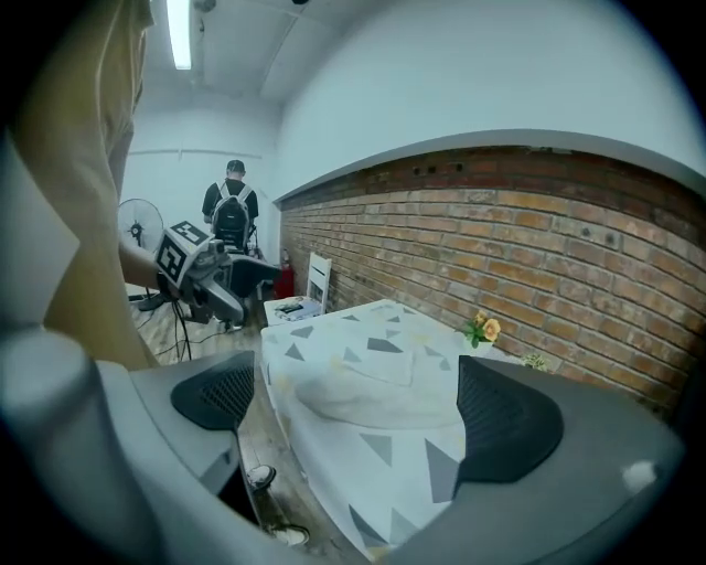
Q: Tell me the distance between the camera and pixel (300, 339). Round it. Reply in plain English.
A: Looking through the camera, pixel (300, 339) is about 46 cm away.
Q: Tell me the distance between the camera and pixel (471, 376). Round it. Reply in plain English.
A: Looking through the camera, pixel (471, 376) is about 6 cm away.
Q: Tell me the distance between the camera and pixel (348, 237). Round it. Reply in plain English.
A: Looking through the camera, pixel (348, 237) is about 108 cm away.
Q: Tell me the distance between the camera and pixel (383, 245). Round it. Reply in plain English.
A: Looking through the camera, pixel (383, 245) is about 84 cm away.
Q: Tell me the distance between the camera and pixel (424, 284). Round it. Reply in plain English.
A: Looking through the camera, pixel (424, 284) is about 68 cm away.
